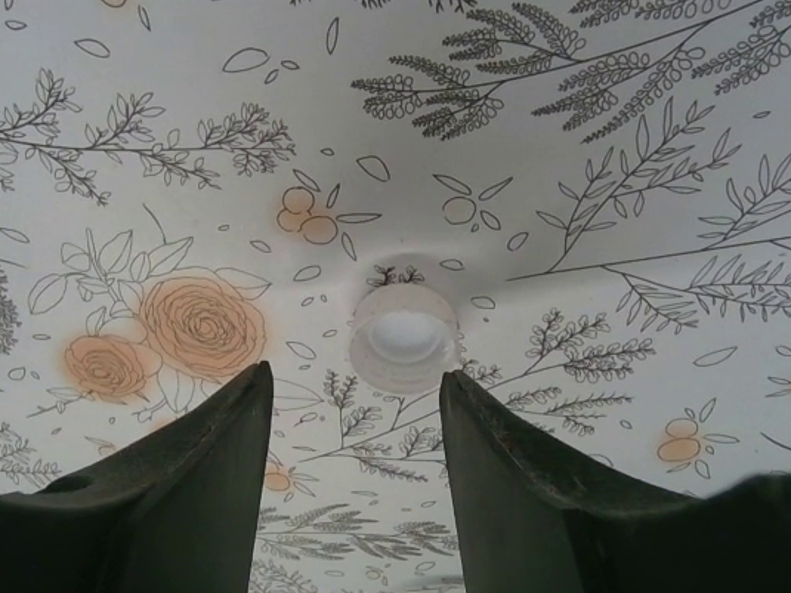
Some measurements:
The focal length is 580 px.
the small white bottle cap how wide
In millimetres, please.
29 millimeters
